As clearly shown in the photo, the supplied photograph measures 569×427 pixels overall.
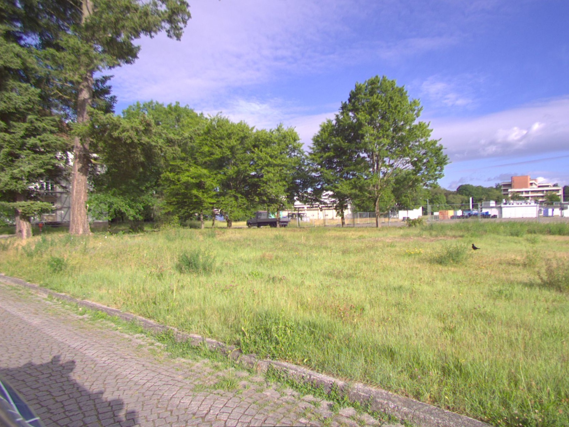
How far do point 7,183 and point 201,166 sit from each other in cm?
1741

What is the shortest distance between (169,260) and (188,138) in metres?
12.8

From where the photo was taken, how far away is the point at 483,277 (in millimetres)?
7985

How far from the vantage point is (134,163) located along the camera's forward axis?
22.6 meters

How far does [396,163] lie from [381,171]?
414 cm

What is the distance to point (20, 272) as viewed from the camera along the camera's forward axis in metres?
9.76

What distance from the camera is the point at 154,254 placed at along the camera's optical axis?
10661 mm

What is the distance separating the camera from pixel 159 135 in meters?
18.6

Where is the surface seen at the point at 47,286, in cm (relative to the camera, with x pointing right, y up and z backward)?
(-530, -158, -794)

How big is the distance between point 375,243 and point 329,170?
1641 cm

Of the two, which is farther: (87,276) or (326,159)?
(326,159)

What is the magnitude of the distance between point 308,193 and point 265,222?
16.5 m

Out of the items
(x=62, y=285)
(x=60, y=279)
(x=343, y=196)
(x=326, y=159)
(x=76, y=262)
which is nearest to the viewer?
(x=62, y=285)

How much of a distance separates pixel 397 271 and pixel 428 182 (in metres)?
19.2

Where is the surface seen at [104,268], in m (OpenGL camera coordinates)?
(-4.38, -1.29, -8.63)

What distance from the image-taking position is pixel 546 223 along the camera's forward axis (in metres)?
20.4

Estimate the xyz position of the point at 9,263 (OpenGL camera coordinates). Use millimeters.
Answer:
(-8743, -1554, -11312)

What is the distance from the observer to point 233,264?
9646 millimetres

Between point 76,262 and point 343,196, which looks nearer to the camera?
point 76,262

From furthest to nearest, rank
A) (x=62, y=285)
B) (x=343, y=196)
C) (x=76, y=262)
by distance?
1. (x=343, y=196)
2. (x=76, y=262)
3. (x=62, y=285)

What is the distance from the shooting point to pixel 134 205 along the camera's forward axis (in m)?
22.5

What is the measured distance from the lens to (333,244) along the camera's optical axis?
15595 millimetres
